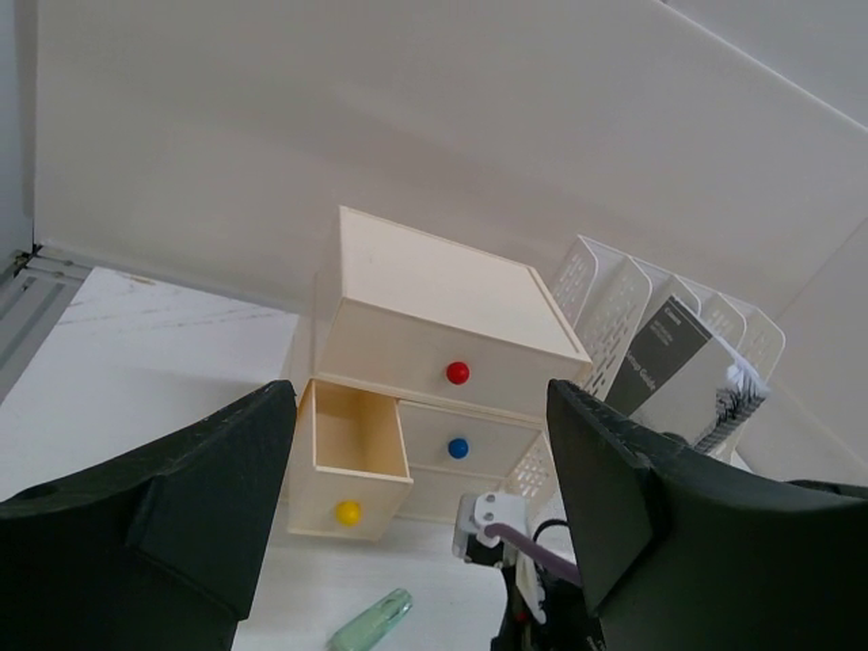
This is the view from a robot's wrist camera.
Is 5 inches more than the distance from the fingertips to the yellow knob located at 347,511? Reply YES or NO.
NO.

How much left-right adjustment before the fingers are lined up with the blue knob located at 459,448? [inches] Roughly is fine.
Right 1 inch.

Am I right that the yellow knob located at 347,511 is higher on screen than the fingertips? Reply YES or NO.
NO.

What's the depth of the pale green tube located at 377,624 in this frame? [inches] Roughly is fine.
17 inches.

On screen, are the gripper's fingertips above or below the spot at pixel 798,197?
In the image, the gripper's fingertips are below the spot at pixel 798,197.

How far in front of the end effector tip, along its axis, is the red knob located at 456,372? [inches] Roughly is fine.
7 inches.

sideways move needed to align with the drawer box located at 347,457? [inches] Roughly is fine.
Left 3 inches.

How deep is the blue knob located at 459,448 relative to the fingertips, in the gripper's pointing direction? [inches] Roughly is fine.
6 inches.

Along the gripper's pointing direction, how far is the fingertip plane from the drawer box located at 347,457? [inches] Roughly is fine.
5 inches.

